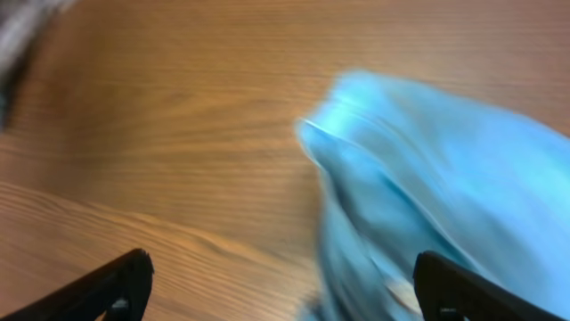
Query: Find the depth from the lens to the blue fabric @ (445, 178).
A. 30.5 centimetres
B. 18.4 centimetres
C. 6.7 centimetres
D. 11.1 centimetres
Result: B.
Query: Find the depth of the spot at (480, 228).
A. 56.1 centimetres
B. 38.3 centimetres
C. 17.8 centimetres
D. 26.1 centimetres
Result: C.
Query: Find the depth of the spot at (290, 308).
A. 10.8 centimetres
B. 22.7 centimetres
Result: B.
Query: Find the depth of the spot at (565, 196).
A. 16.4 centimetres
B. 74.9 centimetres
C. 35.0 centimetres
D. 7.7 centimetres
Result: A.
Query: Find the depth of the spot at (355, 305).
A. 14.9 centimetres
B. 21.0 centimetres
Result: B.
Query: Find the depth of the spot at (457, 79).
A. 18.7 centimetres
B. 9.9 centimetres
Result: A.
